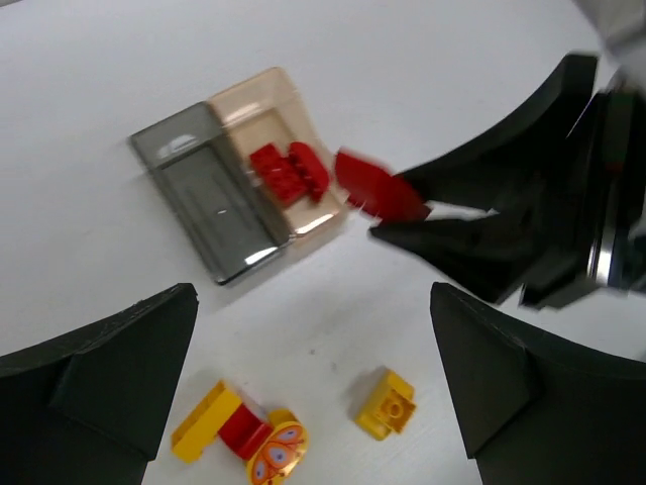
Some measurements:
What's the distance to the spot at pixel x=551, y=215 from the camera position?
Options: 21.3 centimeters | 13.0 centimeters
13.0 centimeters

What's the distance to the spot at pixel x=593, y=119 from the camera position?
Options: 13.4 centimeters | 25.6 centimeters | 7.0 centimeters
13.4 centimeters

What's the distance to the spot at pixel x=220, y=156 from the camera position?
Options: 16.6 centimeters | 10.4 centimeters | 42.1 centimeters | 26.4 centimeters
42.1 centimeters

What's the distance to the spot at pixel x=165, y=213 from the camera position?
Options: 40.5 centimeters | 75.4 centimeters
40.5 centimeters

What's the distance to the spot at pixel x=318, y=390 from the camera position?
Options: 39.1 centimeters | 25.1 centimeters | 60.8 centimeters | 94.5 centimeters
39.1 centimeters

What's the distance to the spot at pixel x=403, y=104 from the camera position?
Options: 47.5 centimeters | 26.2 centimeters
47.5 centimeters

